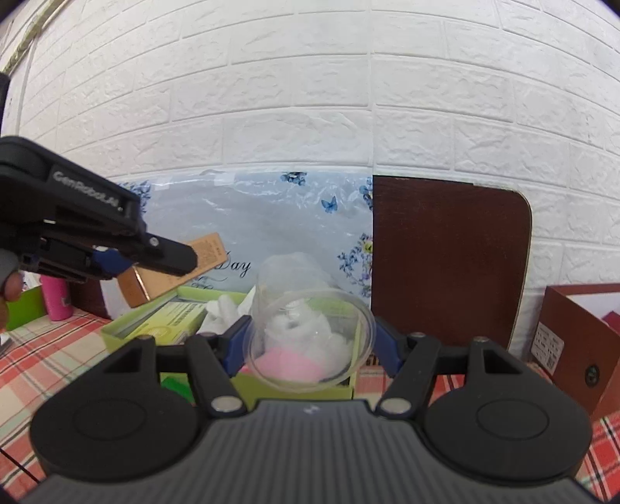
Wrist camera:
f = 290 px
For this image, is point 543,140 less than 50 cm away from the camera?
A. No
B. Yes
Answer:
B
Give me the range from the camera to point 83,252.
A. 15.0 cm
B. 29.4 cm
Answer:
A
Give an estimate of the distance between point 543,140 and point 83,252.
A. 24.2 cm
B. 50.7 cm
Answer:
B
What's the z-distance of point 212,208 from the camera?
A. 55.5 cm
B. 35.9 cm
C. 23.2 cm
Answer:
B
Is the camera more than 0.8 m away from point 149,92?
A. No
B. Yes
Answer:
A
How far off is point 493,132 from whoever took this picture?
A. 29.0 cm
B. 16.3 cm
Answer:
A
